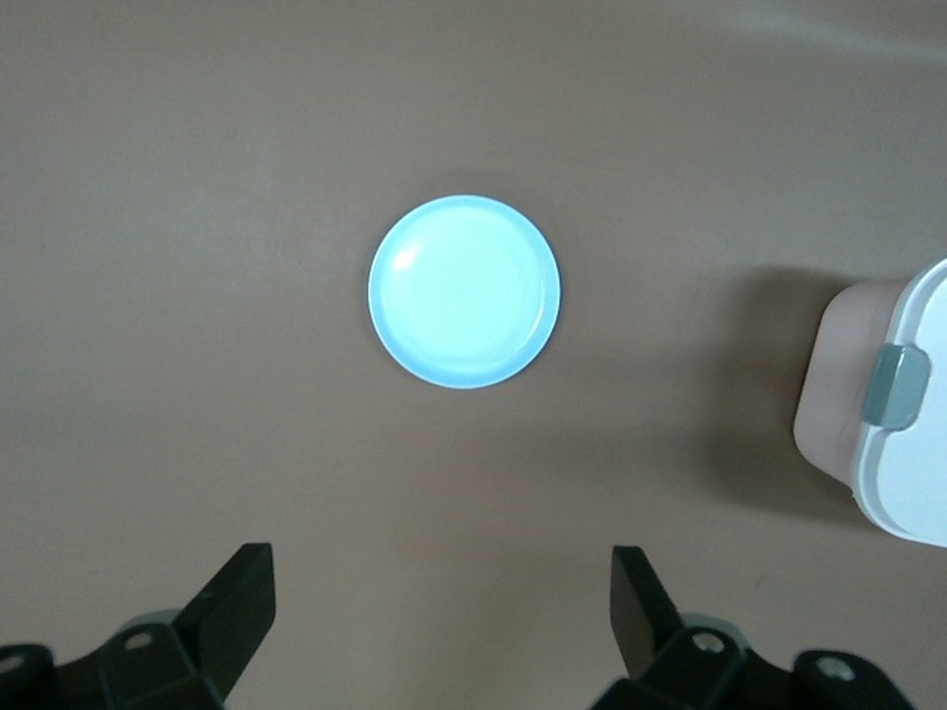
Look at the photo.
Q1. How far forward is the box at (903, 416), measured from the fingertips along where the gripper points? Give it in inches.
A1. 11 in

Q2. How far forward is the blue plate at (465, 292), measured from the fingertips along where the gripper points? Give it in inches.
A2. 16 in

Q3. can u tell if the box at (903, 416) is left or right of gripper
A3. Right

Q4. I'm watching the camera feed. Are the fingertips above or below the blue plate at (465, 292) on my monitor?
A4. Below

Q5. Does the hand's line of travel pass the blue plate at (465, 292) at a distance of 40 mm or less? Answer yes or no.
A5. No

